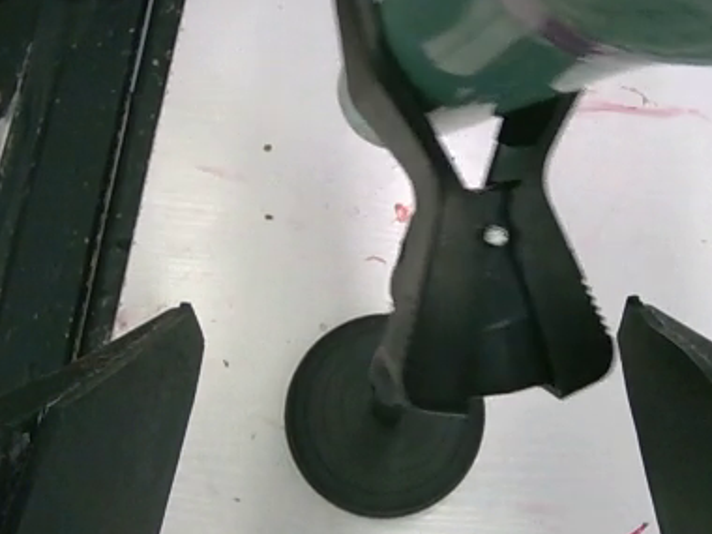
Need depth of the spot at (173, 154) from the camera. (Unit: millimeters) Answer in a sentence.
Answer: From the lens, the spot at (173, 154) is about 469 millimeters away.
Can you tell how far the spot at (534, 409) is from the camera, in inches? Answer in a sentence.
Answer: In this image, the depth of the spot at (534, 409) is roughly 16.5 inches.
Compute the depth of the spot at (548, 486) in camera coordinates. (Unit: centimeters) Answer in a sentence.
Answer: From the viewpoint of this photo, the spot at (548, 486) is 40.4 centimeters away.
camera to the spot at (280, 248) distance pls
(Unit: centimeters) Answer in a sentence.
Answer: Along the camera's viewing axis, the spot at (280, 248) is 45.0 centimeters out.
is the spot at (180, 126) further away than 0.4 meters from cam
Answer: yes
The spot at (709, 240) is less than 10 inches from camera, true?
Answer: no
